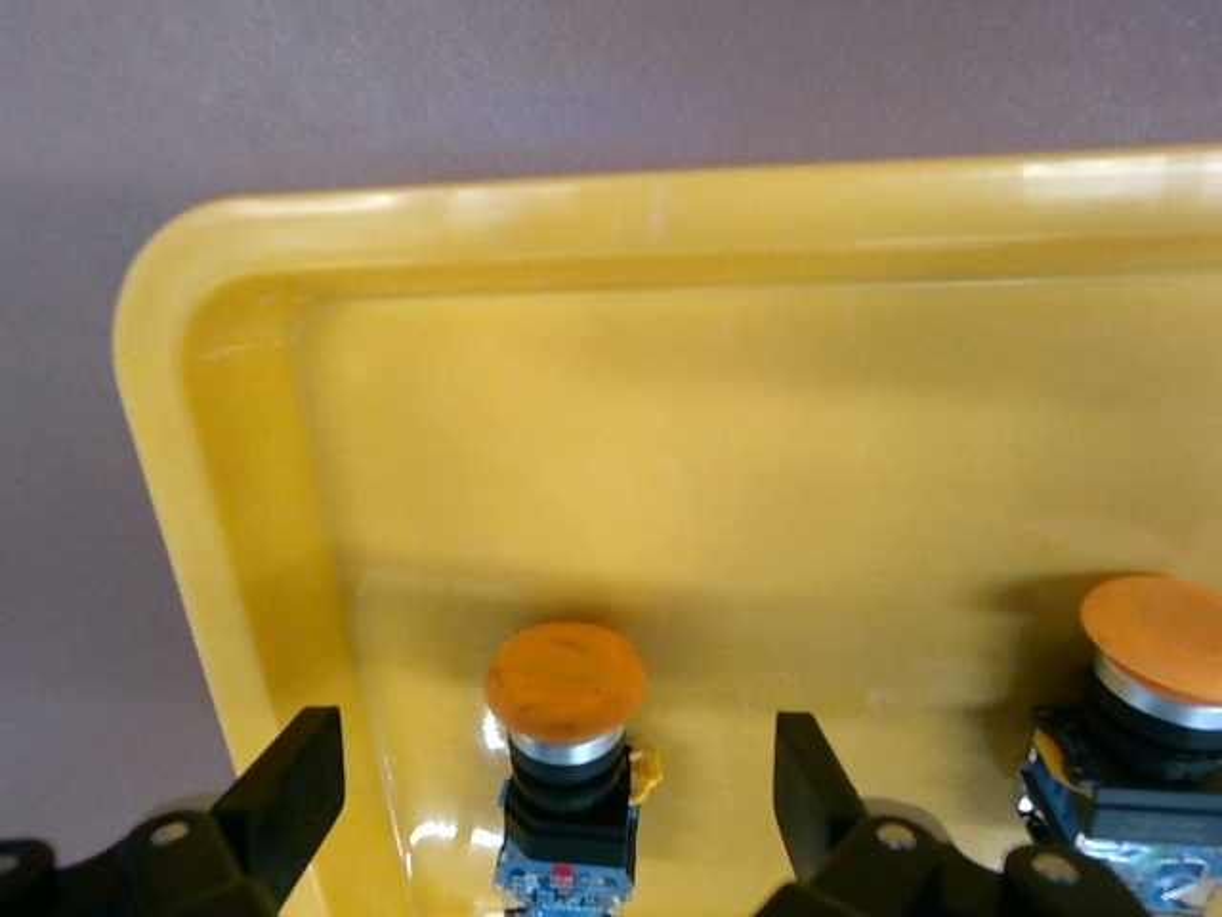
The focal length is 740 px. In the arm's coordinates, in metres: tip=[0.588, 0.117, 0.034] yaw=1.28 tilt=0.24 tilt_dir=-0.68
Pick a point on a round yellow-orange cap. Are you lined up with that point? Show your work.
Round yellow-orange cap: pixel (566, 736)
Where the gripper would land: (571, 710)
Offset right in the image ≈ -0.001 m
Offset up in the image ≈ -0.004 m
Image right, in the arm's axes = (cos(yaw), sin(yaw)) = (cos(1.28), sin(1.28)) = (0.287, 0.958)
Image up, in the arm's axes = (-sin(yaw), cos(yaw)) = (-0.958, 0.287)
Move = offset right × image right + offset up × image up = -0.001 × (0.287, 0.958) + (-0.004) × (-0.958, 0.287) = (0.004, -0.002) m
Goal = tip + move = (0.588, 0.117) + (0.004, -0.002) = (0.592, 0.115) m
Length of the move = √(0.004² + (-0.002)²) = 0.004 m
Lined up (within 0.02 m)? 0.004 < 0.02, so yes
